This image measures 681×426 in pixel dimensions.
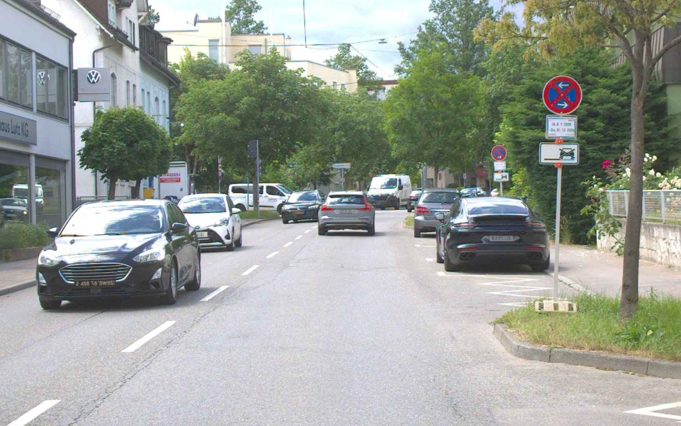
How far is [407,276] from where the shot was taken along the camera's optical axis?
24.6m

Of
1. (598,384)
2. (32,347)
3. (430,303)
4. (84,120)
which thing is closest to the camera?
(598,384)

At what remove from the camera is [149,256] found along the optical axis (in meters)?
18.7

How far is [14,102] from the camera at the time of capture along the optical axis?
136 feet

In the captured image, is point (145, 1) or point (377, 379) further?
point (145, 1)

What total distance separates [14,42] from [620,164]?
18.9 meters

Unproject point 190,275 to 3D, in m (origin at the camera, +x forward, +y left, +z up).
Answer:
(19.70, 2.06, -0.86)

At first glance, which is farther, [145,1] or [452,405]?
[145,1]

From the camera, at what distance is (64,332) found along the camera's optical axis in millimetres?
14966

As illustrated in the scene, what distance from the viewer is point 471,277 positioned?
24.4 m

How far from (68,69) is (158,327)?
37195 mm

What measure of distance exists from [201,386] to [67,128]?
3890 centimetres

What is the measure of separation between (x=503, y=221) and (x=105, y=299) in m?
9.13

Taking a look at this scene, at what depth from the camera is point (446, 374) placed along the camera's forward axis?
11430mm

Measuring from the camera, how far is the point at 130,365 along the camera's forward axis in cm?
1187

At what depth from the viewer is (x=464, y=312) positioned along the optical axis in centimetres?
1748

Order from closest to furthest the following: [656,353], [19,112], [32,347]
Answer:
[656,353], [32,347], [19,112]

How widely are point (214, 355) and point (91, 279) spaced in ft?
19.9

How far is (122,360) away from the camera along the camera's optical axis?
40.7ft

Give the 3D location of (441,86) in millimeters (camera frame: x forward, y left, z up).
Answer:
(56516, -3987, 4980)

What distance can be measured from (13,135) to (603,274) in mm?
22447

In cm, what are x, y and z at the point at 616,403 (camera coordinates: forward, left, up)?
(996, -192, -132)

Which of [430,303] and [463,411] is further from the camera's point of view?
[430,303]
